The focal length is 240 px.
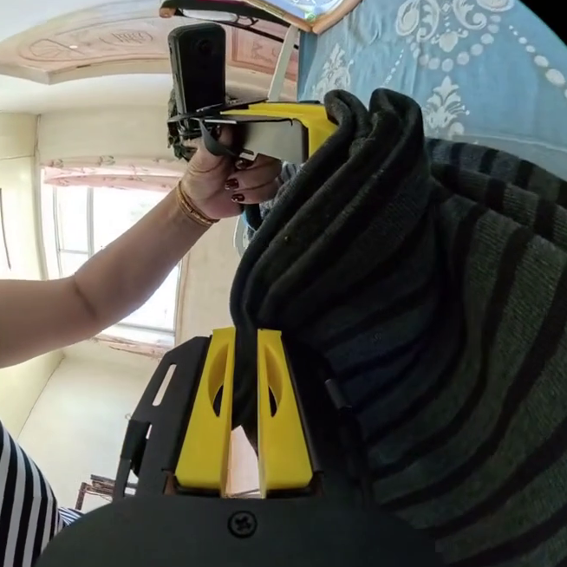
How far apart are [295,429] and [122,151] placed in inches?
113.83

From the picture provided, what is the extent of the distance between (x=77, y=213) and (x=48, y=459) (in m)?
3.05

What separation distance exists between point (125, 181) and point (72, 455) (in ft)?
10.43

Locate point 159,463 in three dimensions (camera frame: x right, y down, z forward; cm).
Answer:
(-3.3, 4.7, 4.7)

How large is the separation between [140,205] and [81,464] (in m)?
3.11

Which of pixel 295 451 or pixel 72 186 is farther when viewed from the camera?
pixel 72 186

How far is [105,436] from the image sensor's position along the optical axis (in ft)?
6.59

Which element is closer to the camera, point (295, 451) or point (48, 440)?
point (295, 451)

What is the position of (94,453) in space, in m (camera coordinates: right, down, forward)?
(-2.174, 1.900, 1.766)

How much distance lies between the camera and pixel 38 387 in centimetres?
198.2

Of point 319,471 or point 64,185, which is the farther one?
point 64,185

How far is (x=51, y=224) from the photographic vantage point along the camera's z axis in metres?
2.17

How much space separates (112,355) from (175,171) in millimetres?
2726

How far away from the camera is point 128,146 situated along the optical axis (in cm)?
198.9

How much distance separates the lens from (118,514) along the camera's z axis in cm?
2.8

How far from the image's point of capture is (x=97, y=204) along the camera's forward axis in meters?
2.29

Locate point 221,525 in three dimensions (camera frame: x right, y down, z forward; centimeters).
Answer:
(-1.1, 4.9, 3.2)

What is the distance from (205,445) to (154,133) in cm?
276.2

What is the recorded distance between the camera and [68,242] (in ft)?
7.86

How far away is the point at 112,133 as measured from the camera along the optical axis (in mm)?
1878

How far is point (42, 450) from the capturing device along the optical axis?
4.692ft
